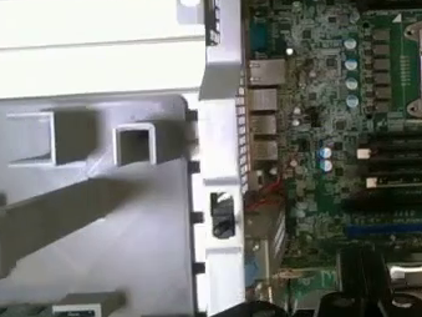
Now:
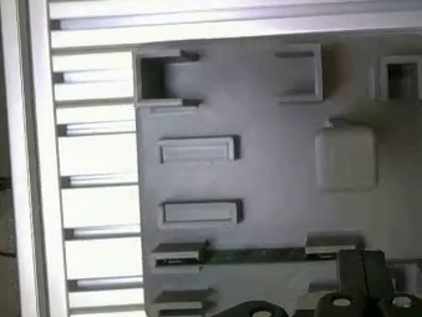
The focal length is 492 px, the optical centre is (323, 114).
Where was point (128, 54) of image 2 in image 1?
out of view
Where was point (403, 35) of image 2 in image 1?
[162, 97]
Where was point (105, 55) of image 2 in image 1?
out of view
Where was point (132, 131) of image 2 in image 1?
out of view
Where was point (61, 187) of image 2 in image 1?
out of view
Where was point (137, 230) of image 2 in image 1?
out of view
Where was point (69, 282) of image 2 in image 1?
out of view
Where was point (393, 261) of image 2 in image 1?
out of view
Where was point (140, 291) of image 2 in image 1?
out of view
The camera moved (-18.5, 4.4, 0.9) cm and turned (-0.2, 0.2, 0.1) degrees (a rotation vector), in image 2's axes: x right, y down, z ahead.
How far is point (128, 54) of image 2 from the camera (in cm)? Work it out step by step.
In image 1: out of view, so can't triangulate
Depth by eye: about 37.0 cm
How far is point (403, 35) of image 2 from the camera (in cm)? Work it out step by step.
In image 1: (162, 97)
Lens distortion: small
With the camera's turn undone = (162, 97) rotated by (0.2, -0.2, -0.1) degrees = (160, 96)
Parallax in x = 160 - 403 = -243 px
Pixels from centre = 160 - 323 = -163 px
Depth = (focal length * move right - pixels from centre * move ahead) / parallax = (492 * (-18.5) - (-163) * 0.9) / (-243) = (-9102 - (-146.7)) / (-243) = -8955.3 / (-243) = 36.9 cm
